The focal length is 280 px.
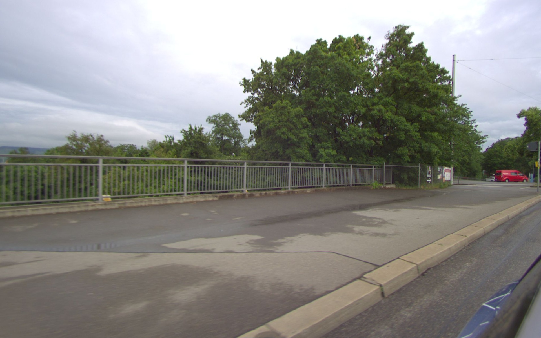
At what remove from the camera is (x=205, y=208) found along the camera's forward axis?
784 cm

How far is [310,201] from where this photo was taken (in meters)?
9.71

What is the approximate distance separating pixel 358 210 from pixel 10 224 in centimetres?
813

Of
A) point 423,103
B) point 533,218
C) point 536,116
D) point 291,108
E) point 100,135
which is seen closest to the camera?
point 533,218

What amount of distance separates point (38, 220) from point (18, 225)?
0.37m

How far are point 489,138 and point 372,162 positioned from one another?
12534mm

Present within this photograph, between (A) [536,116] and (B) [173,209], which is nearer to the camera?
(B) [173,209]

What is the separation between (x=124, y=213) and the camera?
6774mm

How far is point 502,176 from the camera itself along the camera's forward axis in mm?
52404

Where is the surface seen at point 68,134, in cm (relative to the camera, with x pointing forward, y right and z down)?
(4647, -3290, -507)

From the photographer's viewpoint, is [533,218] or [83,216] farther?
[533,218]

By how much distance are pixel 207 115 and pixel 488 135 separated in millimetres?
61945

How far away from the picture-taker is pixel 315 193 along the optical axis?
1218 cm

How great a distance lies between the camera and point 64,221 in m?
5.82

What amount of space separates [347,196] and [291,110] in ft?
22.1

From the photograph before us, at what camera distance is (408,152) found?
16.6m

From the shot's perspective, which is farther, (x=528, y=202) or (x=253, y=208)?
(x=528, y=202)

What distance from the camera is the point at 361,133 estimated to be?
15970 millimetres

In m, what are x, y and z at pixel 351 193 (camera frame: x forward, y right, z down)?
(12.42, 3.77, 1.19)

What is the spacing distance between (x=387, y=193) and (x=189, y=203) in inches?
369

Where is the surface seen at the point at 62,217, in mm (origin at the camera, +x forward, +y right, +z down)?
(6207, -4546, 1106)

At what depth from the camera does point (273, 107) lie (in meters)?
16.4

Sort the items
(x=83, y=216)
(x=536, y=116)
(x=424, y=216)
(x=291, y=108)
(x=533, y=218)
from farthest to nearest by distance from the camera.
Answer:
(x=536, y=116) → (x=291, y=108) → (x=533, y=218) → (x=424, y=216) → (x=83, y=216)
